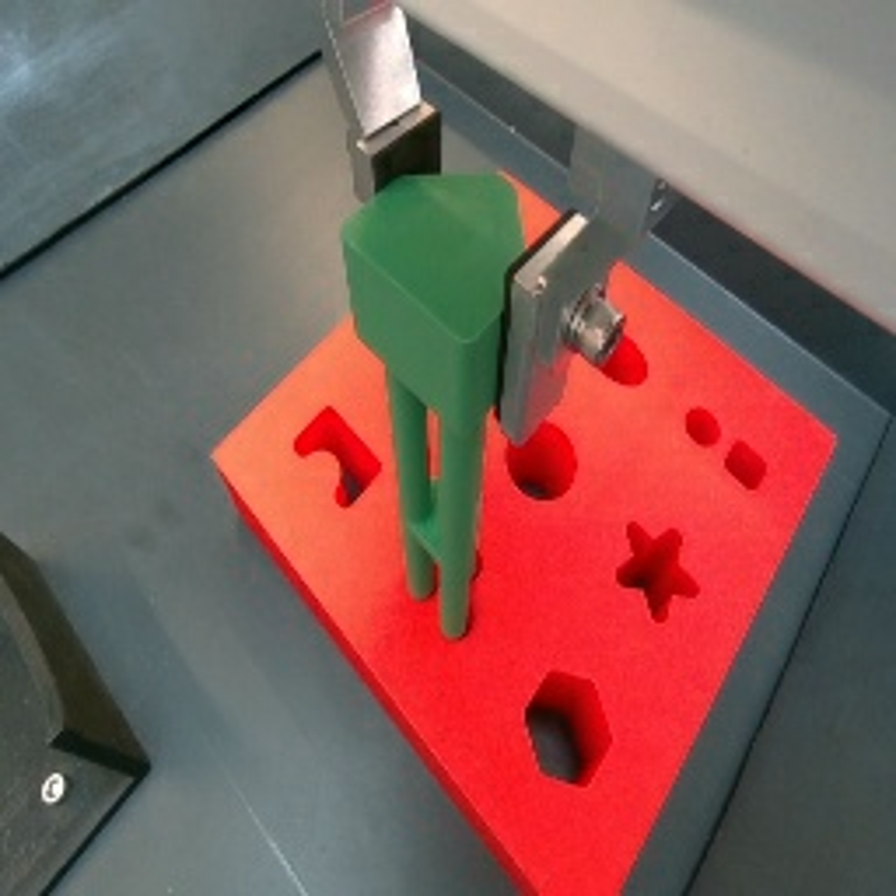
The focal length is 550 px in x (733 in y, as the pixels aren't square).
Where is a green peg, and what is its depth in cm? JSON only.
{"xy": [428, 260], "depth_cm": 12.9}
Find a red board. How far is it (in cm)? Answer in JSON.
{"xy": [673, 484], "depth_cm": 27.1}
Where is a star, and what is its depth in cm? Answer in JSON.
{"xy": [656, 568], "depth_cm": 27.8}
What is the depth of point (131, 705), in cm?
27.4
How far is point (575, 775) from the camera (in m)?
0.261
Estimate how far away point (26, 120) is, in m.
0.384
